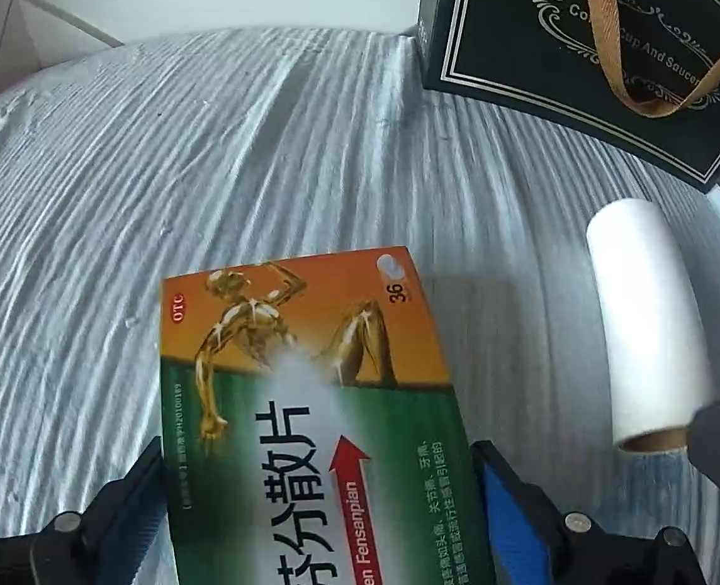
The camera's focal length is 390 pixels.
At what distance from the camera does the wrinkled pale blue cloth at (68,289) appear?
13.6 centimeters
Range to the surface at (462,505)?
8.5 centimeters
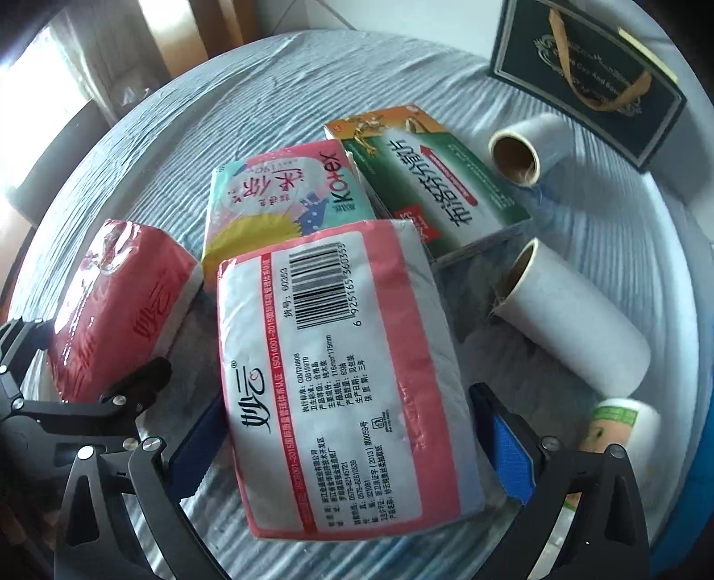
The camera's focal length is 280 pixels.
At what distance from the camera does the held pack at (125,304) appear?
10.3 centimeters
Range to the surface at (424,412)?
8.0 centimeters
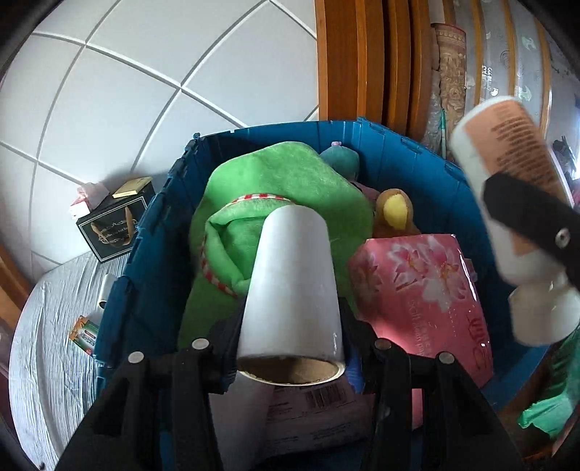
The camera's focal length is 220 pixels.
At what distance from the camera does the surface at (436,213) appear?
29.0 centimeters
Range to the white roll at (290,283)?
9.5 centimeters
